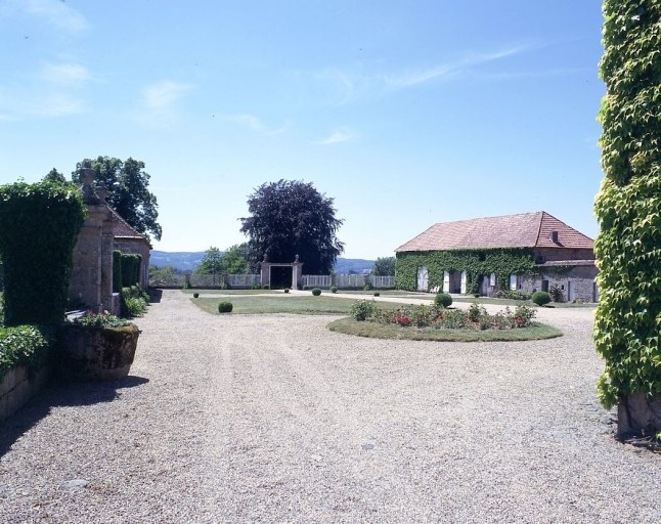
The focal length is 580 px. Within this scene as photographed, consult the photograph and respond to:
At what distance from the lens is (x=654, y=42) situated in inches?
224

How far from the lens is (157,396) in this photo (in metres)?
7.42

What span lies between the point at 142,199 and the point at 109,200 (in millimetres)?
3555

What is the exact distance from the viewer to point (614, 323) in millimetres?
5801

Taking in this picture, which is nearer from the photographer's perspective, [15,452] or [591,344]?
[15,452]

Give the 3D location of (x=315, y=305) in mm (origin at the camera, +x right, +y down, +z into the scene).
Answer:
(-660, 1935, 25875)

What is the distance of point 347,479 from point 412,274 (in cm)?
4513

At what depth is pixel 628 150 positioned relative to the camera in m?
5.90

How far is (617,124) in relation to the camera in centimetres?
598

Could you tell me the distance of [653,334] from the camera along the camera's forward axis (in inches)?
216

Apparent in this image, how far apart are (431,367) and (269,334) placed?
236 inches

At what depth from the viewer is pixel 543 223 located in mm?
39031

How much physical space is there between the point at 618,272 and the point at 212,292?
128 ft

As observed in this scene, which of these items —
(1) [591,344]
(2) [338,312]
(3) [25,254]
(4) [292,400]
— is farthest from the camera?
(2) [338,312]

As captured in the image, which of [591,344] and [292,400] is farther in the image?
[591,344]

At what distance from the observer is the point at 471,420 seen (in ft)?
21.0

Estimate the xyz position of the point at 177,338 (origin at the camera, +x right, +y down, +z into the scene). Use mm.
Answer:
(-3645, 1816, 13852)

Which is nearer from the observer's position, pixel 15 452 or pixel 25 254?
pixel 15 452

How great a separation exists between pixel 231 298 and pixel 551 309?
57.1ft

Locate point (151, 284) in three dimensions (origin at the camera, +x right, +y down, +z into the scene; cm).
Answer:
(-1498, 185, 4878)

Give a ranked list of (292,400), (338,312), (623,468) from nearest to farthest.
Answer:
(623,468), (292,400), (338,312)

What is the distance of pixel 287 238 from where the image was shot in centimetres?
5488

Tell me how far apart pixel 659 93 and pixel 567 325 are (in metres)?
12.8
